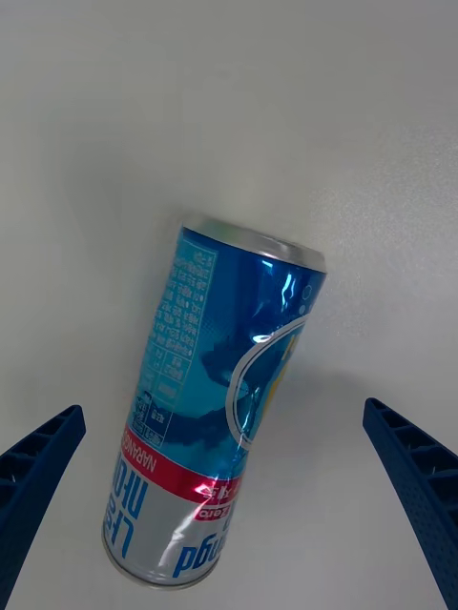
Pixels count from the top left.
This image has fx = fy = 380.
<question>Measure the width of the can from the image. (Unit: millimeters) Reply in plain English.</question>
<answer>The true width of the can is 44 mm.</answer>
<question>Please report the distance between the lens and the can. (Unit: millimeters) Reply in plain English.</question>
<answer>From where the picture was taken, the can is about 112 mm away.</answer>
